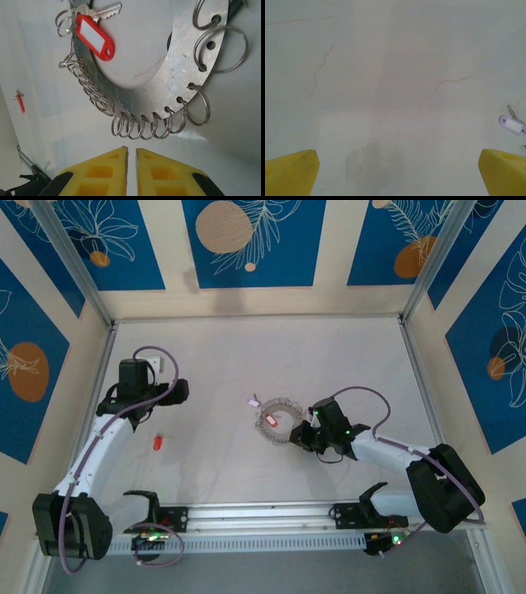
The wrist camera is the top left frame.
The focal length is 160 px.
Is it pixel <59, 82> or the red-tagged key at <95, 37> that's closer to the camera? the red-tagged key at <95, 37>
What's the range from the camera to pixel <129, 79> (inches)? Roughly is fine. 5 in
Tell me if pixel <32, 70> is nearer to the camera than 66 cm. yes
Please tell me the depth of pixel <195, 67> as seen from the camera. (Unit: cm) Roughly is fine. 9 cm
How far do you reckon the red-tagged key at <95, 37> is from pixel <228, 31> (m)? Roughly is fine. 0.10 m
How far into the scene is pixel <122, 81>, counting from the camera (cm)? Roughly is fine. 13 cm
